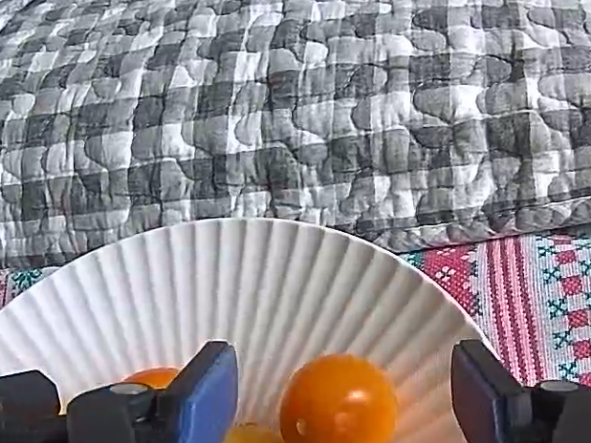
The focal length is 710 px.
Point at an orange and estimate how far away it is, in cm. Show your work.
Position in the image: (340, 402)
Opposite edges: (280, 408), (397, 408)
Size in the image = 397 - 280 = 117 px
Real size ≈ 3.1 cm
Depth = focal length × real size / size in the image = 710 × 3.1 / 117 = 18.8 cm
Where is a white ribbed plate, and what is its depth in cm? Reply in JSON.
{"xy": [282, 290], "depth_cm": 23.8}
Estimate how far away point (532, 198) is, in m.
0.244
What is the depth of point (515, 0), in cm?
29.7
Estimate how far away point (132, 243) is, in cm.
25.9
